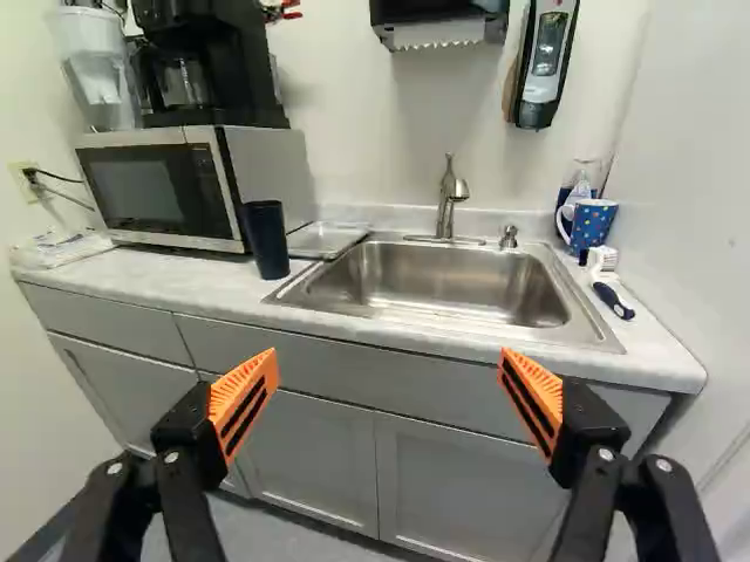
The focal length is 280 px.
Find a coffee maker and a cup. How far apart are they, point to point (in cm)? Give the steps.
Coffee maker: at (193, 64), depth ≈ 68.4 cm
Cup: at (266, 242), depth ≈ 61.3 cm
Offset in the image plane ≈ 51.1 cm
Depth offset = 68.4 - 61.3 = 7.1 cm
Total distance = √(offset in the image plane² + depth offset²) = √(51.1² + 7.1²) = 51.6 cm
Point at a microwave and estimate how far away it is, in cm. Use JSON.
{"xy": [152, 189], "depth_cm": 70.5}
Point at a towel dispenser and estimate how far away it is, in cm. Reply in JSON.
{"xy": [440, 22], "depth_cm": 58.9}
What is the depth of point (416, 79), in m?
0.811
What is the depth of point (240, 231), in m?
0.692
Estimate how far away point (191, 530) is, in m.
0.082
